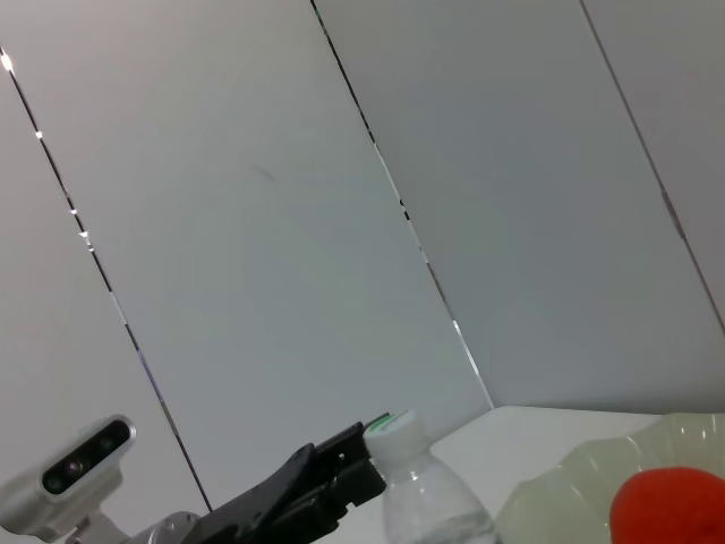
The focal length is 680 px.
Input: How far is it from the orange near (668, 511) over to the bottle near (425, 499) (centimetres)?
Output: 15.2 centimetres.
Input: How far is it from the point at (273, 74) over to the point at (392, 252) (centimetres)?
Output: 29.5 centimetres.
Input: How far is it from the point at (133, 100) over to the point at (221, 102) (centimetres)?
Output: 11.0 centimetres.
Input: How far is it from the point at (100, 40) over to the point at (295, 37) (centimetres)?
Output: 25.3 centimetres.
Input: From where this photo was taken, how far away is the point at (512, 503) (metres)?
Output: 0.501 metres.
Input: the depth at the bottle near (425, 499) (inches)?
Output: 14.2 inches.
